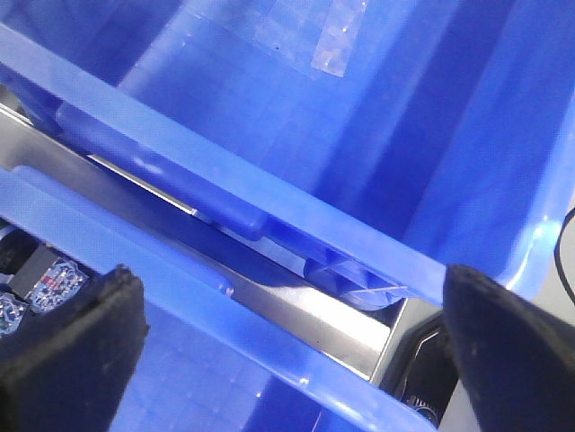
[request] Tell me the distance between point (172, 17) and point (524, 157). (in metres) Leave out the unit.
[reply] 0.292
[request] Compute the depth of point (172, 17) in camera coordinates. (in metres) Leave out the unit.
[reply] 0.370
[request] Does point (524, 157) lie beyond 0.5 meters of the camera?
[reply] No.
